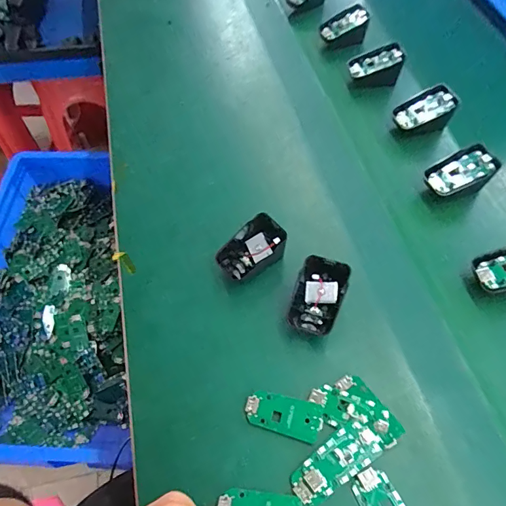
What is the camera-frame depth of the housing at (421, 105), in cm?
51.3
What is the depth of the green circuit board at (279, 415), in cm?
34.6
